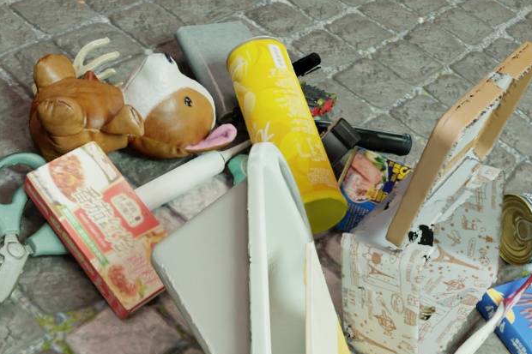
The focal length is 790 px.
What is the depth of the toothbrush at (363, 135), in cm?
89.9
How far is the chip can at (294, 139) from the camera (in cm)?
80.3
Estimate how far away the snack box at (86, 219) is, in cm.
70.2
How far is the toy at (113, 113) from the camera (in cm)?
80.1
